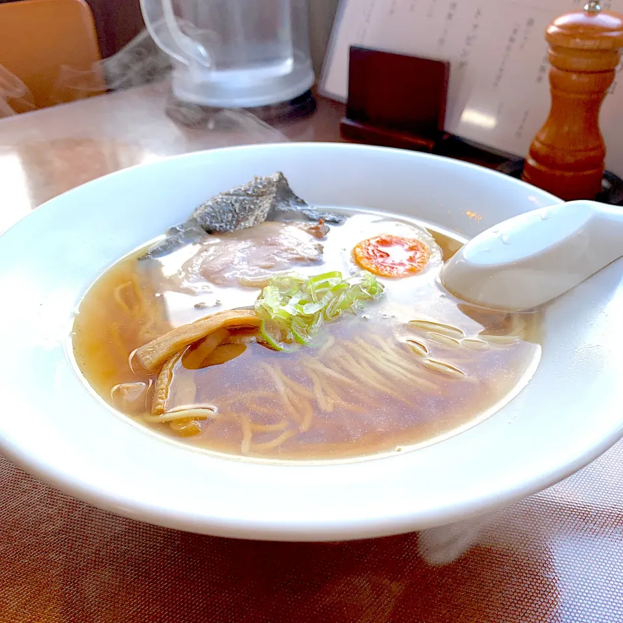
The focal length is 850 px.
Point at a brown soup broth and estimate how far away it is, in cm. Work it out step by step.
Position in the image: (326, 376)
Edges: (76, 350), (533, 366)
Apparent size = sqrt((533 - 76)^2 + (366 - 350)^2) = 457 px
True size ≈ 17.9 cm
Depth = focal length * true size / apparent size = 850 * 17.9 / 457 = 33.3 cm
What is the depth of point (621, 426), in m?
0.261
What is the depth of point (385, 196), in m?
0.422
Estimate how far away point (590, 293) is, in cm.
32.3
